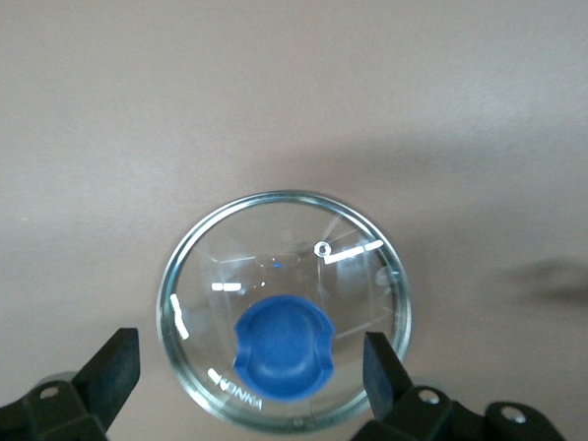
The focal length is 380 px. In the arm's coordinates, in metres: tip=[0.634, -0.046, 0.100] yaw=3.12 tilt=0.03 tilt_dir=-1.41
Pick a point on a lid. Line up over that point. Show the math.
Lid: at (276, 285)
Spot straight below the gripper: (257, 316)
Offset right in the image ≈ 0.010 m
Offset up in the image ≈ 0.003 m
Image right, in the arm's axes = (cos(yaw), sin(yaw)) = (cos(3.12), sin(3.12)) = (-1.000, 0.022)
Image up, in the arm's axes = (-sin(yaw), cos(yaw)) = (-0.022, -1.000)
Move = offset right × image right + offset up × image up = 0.010 × (-1.000, 0.022) + 0.003 × (-0.022, -1.000) = (-0.010, -0.003) m
Target = tip + move = (0.634, -0.046) + (-0.010, -0.003) = (0.624, -0.049) m
Length of the move = √((-0.010)² + (-0.003)²) = 0.010 m
Lined up before the move (within 0.02 m)? 0.010 < 0.02, so yes
